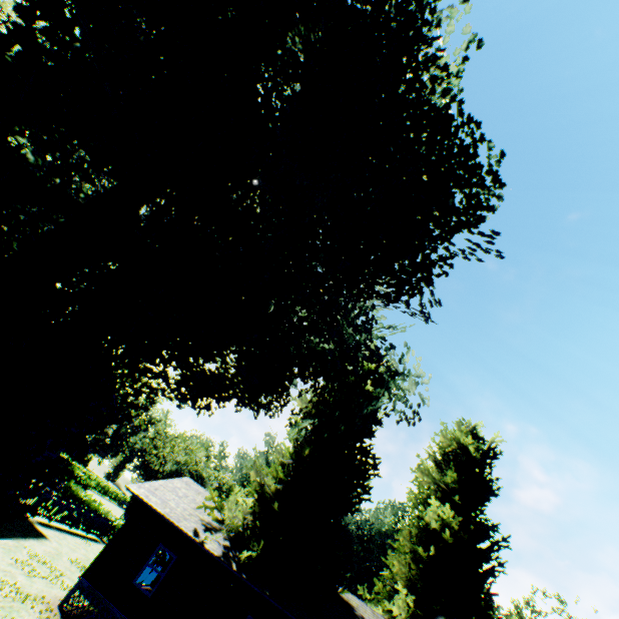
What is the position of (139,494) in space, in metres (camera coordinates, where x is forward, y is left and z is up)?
(15.23, 7.99, -8.69)

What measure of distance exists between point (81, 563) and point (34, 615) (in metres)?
11.1

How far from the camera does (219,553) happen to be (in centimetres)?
1417

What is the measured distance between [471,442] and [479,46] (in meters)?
31.3

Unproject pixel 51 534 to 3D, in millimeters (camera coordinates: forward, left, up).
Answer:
(21591, 17144, -14934)

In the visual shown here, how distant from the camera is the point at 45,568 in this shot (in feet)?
52.5

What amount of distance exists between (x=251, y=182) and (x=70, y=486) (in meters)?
36.3

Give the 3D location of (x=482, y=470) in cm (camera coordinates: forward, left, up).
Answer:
(2872, -1556, -1445)

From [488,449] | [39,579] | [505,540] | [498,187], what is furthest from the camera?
[488,449]

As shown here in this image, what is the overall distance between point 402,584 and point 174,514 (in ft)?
64.3

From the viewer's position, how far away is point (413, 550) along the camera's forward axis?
26223 mm

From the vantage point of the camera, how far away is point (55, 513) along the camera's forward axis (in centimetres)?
2422

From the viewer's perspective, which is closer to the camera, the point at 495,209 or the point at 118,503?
the point at 495,209

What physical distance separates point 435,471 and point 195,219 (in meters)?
29.4

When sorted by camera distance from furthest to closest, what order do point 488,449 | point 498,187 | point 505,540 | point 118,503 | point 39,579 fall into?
point 118,503 > point 488,449 > point 505,540 > point 39,579 > point 498,187

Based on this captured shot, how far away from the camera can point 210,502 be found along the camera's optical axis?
1945cm

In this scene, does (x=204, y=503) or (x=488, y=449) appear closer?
(x=204, y=503)

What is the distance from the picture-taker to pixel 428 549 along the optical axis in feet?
82.3

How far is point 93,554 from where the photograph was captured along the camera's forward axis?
24.3m

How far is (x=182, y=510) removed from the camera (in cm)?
1620

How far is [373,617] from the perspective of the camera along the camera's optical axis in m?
16.8

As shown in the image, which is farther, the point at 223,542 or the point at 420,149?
the point at 223,542

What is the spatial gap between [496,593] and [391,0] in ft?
116
